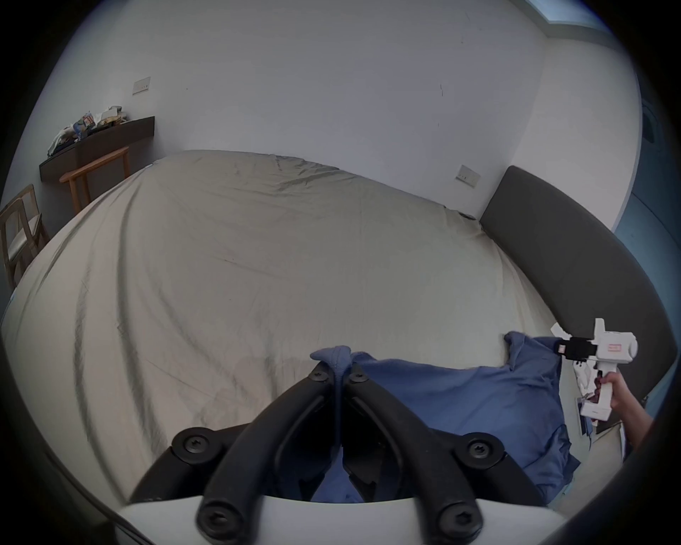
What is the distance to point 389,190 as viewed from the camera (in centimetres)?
96.8

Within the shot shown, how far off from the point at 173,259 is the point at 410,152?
115.0 cm

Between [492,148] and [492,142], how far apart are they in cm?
4.3

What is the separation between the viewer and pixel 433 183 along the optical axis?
3.490 ft

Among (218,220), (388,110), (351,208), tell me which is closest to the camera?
(218,220)

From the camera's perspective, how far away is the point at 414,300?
0.388 m

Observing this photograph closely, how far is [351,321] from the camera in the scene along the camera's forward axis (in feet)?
1.020

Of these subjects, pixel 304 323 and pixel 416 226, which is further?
pixel 416 226

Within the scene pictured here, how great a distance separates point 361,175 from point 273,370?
1.074 metres

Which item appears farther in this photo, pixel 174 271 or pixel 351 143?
pixel 351 143

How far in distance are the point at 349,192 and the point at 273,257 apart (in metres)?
0.524

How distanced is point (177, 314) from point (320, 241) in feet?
1.052

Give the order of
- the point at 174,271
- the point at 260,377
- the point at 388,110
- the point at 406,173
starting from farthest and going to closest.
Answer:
the point at 406,173, the point at 388,110, the point at 174,271, the point at 260,377

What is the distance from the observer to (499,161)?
3.003 feet

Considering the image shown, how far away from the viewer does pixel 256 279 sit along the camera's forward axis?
0.316m

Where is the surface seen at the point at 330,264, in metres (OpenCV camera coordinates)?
(-0.020, -0.017, 0.398)

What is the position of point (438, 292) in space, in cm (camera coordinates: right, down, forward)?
(22.9, 4.4, 43.6)

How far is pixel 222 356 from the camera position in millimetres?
210

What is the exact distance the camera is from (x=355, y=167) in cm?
100.9

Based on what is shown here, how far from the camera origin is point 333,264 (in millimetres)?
401

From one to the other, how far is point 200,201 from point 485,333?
793mm

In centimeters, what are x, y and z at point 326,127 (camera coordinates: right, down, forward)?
(-7.1, -74.5, 85.8)

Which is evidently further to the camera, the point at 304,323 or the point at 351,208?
the point at 351,208
